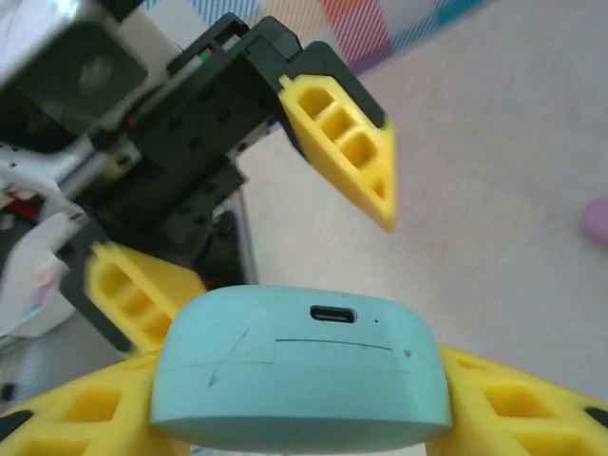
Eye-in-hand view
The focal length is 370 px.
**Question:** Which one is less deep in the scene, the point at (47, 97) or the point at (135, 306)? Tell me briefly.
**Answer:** The point at (47, 97).

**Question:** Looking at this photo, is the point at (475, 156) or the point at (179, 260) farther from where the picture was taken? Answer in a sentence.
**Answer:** The point at (475, 156) is the farther one.

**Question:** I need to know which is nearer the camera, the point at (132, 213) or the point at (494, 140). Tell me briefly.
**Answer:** The point at (132, 213), it seems.

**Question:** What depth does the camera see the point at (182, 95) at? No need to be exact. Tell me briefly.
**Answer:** Roughly 14 centimeters.

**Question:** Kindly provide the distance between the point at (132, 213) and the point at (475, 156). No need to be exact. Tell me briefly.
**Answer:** Roughly 43 centimeters in a straight line.

